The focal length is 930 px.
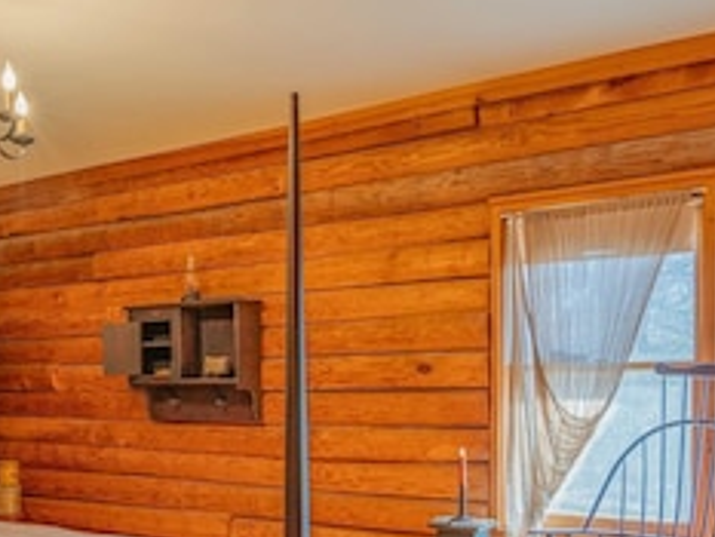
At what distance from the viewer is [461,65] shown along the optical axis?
4012 millimetres

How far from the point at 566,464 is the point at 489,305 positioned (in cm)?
72

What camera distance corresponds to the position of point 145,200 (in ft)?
16.5

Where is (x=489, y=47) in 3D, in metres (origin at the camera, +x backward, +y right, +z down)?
(-3.84, 0.45, -0.80)

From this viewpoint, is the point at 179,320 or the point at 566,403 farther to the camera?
the point at 179,320

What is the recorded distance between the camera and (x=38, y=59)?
3.56 m

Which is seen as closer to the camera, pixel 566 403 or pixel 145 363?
pixel 566 403

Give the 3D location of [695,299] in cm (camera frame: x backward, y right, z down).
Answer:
(-382, 121, 14)

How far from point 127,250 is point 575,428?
2.51 meters

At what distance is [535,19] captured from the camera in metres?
3.61

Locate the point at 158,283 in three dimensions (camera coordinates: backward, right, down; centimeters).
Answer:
(-494, -107, 8)

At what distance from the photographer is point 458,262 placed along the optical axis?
4227 millimetres

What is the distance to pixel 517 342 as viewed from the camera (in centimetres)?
406

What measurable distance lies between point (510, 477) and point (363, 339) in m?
0.90

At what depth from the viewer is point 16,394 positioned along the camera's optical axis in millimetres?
5334

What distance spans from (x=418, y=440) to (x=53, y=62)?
221 centimetres

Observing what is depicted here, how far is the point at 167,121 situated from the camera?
14.7 ft

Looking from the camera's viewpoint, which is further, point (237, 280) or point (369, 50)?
point (237, 280)

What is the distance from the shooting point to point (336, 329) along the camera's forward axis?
4.44 meters

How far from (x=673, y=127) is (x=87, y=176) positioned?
297cm

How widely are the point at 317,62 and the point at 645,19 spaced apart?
45.1 inches
